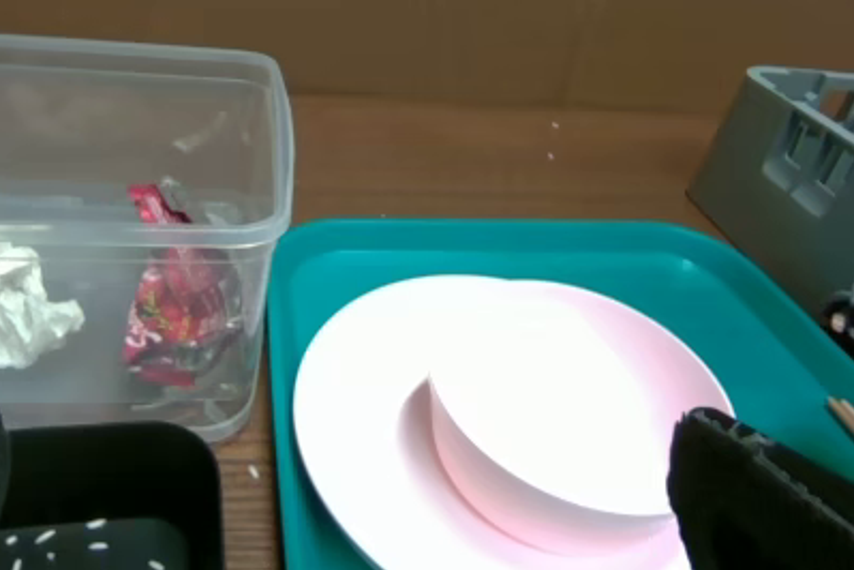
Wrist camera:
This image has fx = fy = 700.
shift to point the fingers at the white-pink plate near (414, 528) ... Right by 3 centimetres; down by 15 centimetres
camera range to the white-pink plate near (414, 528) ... 25 centimetres
